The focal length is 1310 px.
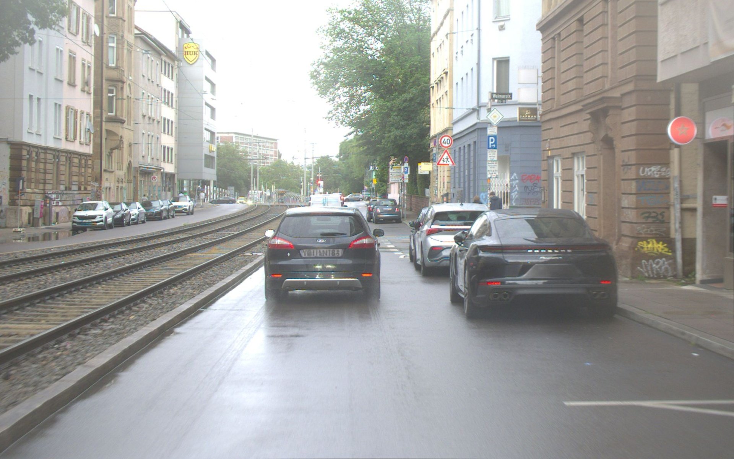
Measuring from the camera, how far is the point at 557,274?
632 inches

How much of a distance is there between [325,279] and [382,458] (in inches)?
447

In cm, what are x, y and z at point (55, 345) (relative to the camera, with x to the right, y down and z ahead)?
(-315, 122, 1335)

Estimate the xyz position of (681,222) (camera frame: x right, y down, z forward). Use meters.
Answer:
(6.25, -0.05, 25.85)

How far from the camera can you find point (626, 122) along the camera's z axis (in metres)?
27.3

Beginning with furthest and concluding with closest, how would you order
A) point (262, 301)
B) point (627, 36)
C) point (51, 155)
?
point (51, 155) > point (627, 36) > point (262, 301)

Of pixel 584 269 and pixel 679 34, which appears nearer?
pixel 584 269

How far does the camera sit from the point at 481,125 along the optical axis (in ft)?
191

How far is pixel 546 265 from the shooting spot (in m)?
16.2

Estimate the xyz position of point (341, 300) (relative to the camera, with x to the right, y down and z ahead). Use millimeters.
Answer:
(-347, 1132, 19634)

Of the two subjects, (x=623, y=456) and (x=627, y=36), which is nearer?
(x=623, y=456)

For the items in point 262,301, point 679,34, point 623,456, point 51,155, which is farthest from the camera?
point 51,155

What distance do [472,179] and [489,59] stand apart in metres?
7.37

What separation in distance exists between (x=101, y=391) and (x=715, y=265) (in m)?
14.5

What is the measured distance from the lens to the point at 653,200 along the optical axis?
25877 mm

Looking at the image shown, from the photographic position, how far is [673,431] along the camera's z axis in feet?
28.5

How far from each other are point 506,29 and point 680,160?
98.8ft

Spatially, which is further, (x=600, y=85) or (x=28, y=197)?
(x=28, y=197)

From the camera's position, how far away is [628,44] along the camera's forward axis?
2821 cm

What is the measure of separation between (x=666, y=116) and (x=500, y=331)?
11.2m

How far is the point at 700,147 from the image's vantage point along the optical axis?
1018 inches

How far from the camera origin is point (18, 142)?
69.3m

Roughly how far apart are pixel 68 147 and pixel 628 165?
178 feet
